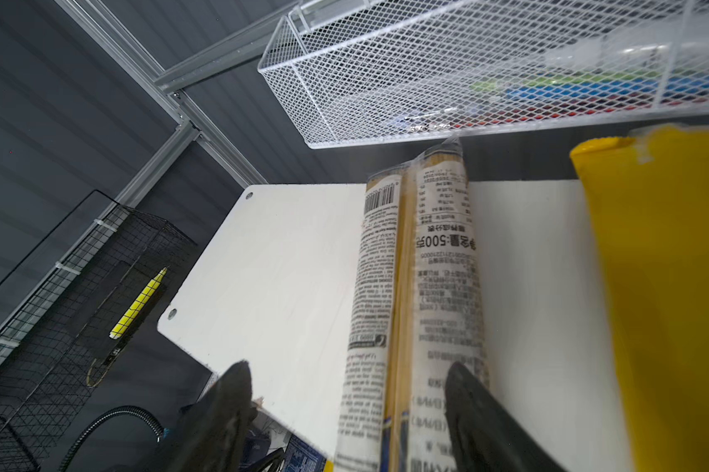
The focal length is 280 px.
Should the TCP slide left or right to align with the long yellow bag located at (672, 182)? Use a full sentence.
Relative to the gripper, the long yellow bag located at (672, 182) is on the right.
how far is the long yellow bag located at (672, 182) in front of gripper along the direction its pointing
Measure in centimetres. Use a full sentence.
The axial distance from the jaws to the long yellow bag located at (672, 182) is 6 cm.
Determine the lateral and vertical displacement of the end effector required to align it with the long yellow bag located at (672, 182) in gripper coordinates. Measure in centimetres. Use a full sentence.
The in-plane displacement from the gripper axis to the long yellow bag located at (672, 182) amounts to 15 cm right and 5 cm up.
